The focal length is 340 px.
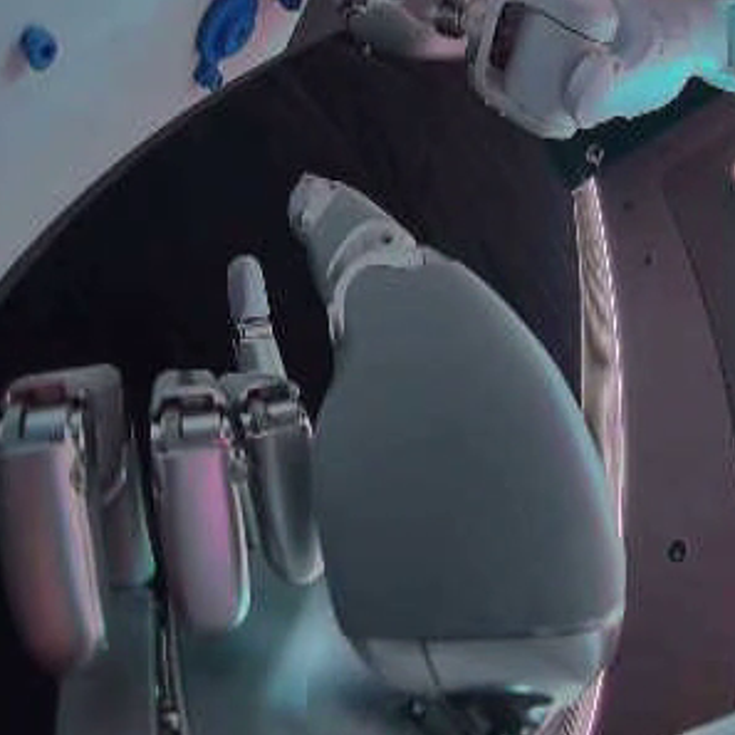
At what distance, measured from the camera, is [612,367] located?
152.1cm

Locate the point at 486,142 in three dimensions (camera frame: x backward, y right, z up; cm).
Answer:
(-147.2, 61.5, 89.5)

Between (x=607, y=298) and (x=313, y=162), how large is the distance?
6.178 ft

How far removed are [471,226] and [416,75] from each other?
0.603 m

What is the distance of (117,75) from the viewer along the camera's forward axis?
0.439ft

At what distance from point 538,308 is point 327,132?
3.669 feet

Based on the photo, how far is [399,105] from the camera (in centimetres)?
106.9

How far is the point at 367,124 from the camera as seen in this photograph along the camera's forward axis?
3.068 feet

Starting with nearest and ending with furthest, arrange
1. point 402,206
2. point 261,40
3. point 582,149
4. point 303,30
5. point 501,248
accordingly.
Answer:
point 261,40 < point 303,30 < point 402,206 < point 501,248 < point 582,149

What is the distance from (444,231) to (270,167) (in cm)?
60.8

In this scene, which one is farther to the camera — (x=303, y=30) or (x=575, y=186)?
(x=575, y=186)

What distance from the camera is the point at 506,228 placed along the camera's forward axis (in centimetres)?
137.0

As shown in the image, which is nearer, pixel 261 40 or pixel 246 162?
pixel 261 40

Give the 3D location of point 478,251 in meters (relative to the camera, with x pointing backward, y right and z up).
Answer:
(-1.181, 0.421, 0.343)

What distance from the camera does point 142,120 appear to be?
191 mm

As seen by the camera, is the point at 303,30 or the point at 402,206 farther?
the point at 402,206

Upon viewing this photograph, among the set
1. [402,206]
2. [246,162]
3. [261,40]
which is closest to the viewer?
[261,40]

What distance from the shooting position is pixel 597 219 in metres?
2.077

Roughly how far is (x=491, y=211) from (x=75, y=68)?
145.4 centimetres

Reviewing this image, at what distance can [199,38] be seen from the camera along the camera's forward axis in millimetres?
178

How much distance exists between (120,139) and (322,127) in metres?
0.751

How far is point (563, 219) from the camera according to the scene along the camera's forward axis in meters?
2.022

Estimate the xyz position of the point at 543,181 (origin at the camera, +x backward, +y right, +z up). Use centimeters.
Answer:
(-191.7, 118.9, 96.4)
